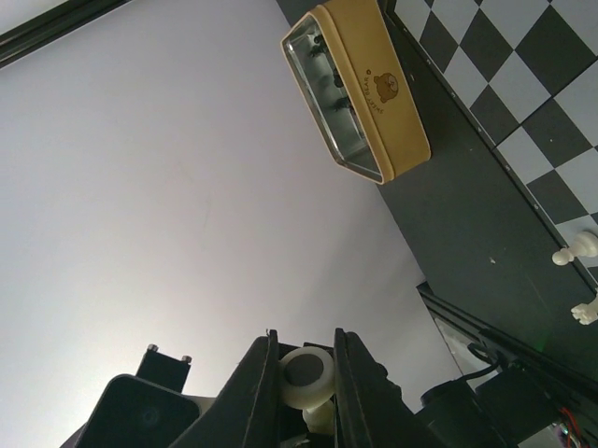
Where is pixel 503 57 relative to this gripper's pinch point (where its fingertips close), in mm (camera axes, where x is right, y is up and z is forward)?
(113, 127, 106)

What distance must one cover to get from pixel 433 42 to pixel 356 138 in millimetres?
280

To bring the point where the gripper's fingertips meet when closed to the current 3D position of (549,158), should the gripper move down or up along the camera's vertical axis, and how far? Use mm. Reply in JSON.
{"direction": "up", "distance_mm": 72}

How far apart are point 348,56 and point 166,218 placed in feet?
1.523

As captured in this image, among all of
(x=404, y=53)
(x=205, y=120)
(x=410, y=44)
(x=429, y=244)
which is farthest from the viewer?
(x=205, y=120)

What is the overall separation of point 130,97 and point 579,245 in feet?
2.241

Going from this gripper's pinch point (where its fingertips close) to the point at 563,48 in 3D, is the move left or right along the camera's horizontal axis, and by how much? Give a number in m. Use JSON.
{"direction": "right", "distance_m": 0.121}

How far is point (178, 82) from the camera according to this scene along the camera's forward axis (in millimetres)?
655

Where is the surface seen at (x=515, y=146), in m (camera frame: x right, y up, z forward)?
(0.140, 0.050, 0.230)

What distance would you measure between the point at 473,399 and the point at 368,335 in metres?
0.328

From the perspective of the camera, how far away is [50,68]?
25.24 inches

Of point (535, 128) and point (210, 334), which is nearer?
point (535, 128)

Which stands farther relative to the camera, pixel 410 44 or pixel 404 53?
pixel 404 53

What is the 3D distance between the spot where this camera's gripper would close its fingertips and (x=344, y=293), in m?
0.612

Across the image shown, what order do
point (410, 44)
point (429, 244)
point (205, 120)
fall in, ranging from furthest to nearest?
point (205, 120) > point (429, 244) > point (410, 44)

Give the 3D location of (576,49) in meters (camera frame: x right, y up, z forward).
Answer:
(0.126, 0.079, 0.162)

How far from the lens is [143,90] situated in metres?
0.653

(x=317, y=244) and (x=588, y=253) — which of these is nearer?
(x=588, y=253)

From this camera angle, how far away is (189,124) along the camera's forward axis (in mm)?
660

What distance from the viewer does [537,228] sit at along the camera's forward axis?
27.4 centimetres

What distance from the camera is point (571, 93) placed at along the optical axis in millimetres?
175

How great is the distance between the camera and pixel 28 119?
0.643 meters

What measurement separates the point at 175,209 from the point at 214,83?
23.9cm

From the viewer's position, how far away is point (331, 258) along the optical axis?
0.687 meters

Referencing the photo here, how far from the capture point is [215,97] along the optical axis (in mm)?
660

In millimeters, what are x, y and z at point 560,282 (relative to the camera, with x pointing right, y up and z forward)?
(209, -45, 285)

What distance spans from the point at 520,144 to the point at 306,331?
0.545m
